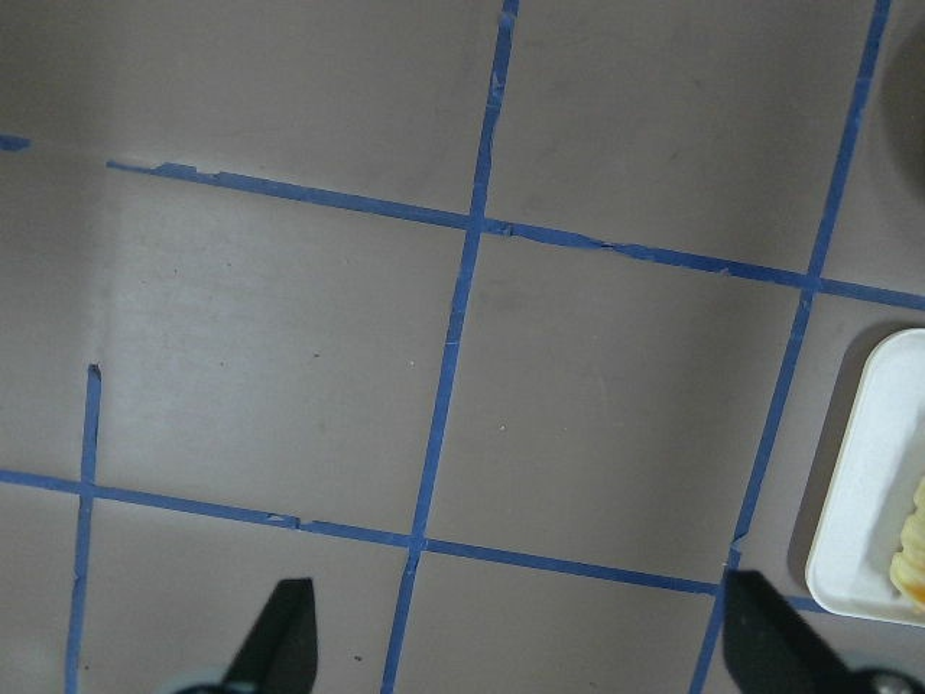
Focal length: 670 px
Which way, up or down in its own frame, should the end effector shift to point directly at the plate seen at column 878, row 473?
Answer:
down
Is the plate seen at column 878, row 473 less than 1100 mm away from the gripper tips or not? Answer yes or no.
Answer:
yes
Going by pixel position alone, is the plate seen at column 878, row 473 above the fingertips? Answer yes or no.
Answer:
yes
